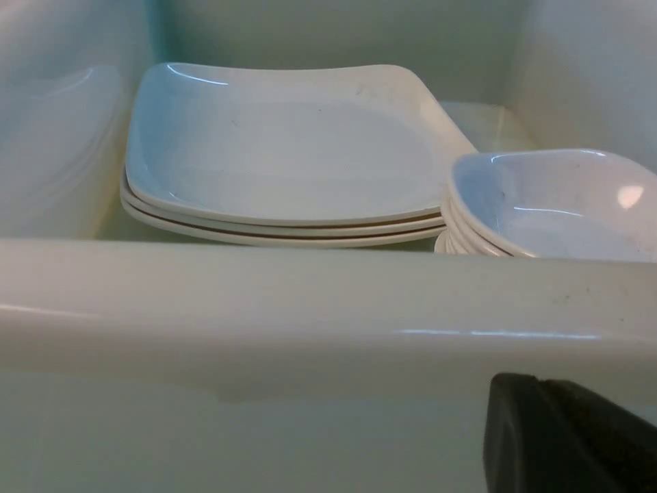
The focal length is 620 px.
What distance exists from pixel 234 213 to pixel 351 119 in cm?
17.8

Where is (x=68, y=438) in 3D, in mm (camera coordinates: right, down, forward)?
(-71, 52, 167)

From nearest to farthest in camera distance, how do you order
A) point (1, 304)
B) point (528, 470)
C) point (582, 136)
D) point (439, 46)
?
point (528, 470) → point (1, 304) → point (582, 136) → point (439, 46)

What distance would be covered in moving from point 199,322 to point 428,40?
49.1 centimetres

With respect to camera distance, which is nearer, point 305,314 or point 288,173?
point 305,314

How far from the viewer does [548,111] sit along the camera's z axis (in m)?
0.503

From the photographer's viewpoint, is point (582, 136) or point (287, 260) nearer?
point (287, 260)

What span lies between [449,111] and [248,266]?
0.480 metres

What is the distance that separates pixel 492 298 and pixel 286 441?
0.063 m

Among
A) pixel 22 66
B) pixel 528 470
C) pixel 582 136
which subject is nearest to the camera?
pixel 528 470

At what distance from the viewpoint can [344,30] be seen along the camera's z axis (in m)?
0.553

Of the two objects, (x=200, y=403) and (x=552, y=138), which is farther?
(x=552, y=138)

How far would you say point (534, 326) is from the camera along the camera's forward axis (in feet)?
0.402

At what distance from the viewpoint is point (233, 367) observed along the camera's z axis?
0.127m

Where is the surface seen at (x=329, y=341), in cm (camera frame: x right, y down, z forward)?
(0.0, 1.9, 12.1)

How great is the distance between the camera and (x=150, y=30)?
51.5 cm

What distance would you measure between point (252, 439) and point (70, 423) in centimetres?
4.9

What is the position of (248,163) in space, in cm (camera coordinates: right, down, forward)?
(-5.6, -5.8, 43.0)

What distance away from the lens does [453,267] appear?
134 millimetres

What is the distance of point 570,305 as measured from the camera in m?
0.127

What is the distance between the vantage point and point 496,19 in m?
0.547

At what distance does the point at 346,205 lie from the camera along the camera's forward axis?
39.6 centimetres

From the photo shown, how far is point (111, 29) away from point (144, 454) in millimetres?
337
